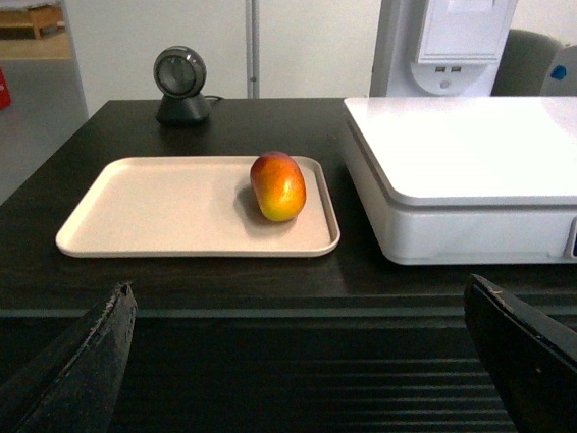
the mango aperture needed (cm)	5.7
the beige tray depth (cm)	50.3
